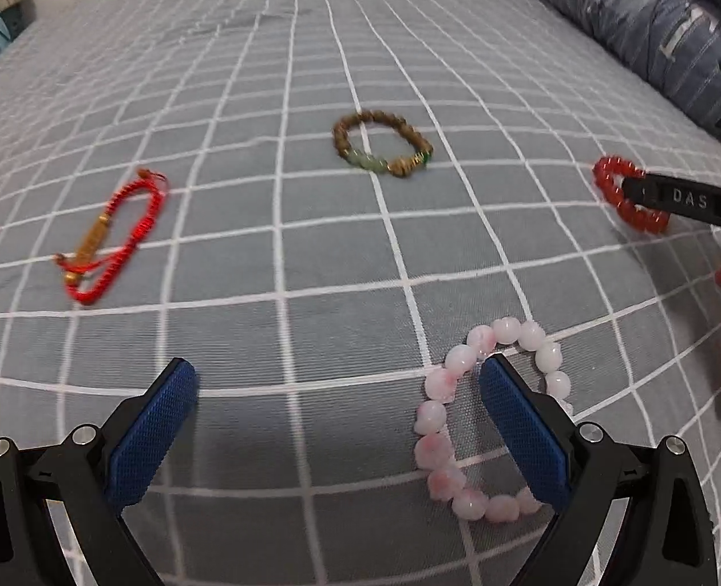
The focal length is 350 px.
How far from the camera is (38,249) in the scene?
0.14m

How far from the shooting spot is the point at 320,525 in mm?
96

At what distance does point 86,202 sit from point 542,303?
250 mm

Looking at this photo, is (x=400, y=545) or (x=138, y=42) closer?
(x=400, y=545)

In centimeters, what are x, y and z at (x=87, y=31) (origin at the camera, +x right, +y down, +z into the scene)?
(-55.3, -52.6, 39.6)

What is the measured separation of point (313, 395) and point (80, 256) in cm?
13.2

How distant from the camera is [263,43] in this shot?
29.8cm

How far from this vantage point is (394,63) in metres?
0.27

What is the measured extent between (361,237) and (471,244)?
0.05 metres

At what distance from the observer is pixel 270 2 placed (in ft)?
1.33

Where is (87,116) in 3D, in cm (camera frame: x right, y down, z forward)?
(-24.9, -15.7, 21.9)

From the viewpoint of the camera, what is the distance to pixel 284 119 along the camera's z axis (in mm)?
205

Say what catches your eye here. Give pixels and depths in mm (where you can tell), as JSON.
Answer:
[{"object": "pink bead bracelet", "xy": [454, 474]}, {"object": "grey checked bedspread", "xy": [282, 62], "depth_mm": 264}, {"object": "brown bead bracelet", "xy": [380, 145]}, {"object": "red cord bracelet", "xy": [111, 240]}]

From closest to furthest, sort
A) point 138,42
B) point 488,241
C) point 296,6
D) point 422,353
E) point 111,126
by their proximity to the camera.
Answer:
point 422,353 → point 488,241 → point 111,126 → point 138,42 → point 296,6

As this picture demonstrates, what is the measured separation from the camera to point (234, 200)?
6.36 inches

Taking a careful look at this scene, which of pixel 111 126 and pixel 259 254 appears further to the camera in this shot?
pixel 111 126

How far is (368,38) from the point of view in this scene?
0.32 meters

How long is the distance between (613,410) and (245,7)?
637mm
